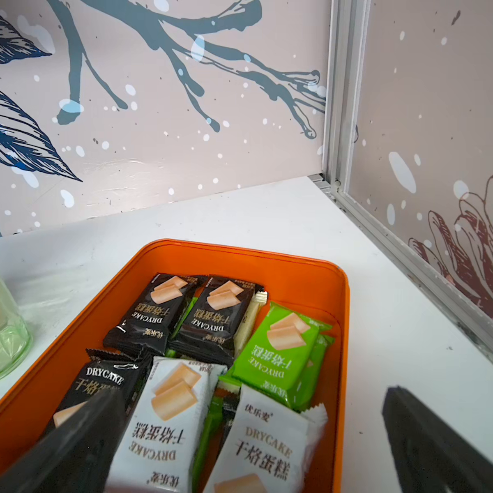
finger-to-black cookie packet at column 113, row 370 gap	14.1 centimeters
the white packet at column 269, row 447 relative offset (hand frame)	right 1.0 centimeters, then down 6.9 centimeters, then forward 2.5 centimeters
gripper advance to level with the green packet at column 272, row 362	7.2 centimeters
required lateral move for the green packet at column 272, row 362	right
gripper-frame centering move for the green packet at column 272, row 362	right 1.5 centimeters, then down 6.3 centimeters
